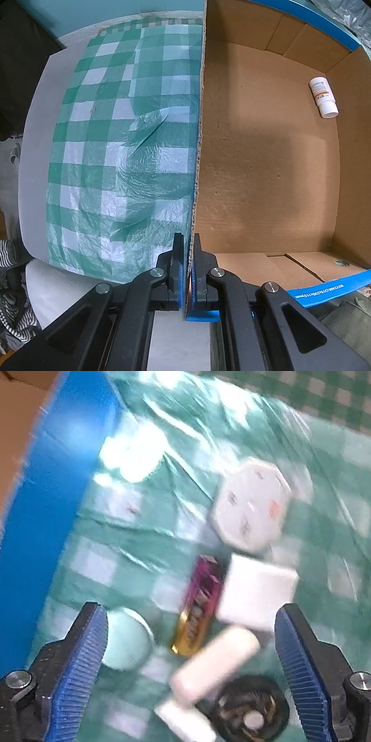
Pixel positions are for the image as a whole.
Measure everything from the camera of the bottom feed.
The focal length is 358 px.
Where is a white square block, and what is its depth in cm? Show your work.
Position in the image: (256, 590)
Edge pixels: (248, 629), (266, 563)
Span in pixels = sqrt((266 - 248)**2 + (629 - 563)**2) = 68 px
Physical span ~ 5.0 cm
Distance from the camera = focal length * physical span / span in pixels = 358 * 5.0 / 68 = 26.3 cm
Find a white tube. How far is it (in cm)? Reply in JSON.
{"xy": [213, 665], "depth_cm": 23.7}
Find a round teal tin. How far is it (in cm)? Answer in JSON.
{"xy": [123, 640], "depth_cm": 21.5}
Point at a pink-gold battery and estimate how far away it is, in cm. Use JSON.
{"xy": [201, 605], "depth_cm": 26.7}
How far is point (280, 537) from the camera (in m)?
0.280
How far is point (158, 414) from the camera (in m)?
0.293
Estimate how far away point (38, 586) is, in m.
0.253
